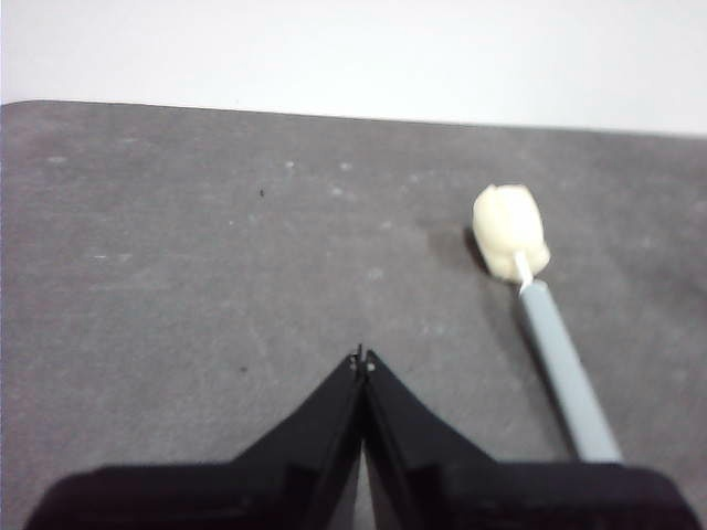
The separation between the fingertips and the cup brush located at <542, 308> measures 0.24 m.
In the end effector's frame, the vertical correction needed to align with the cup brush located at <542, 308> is 0.07 m down.
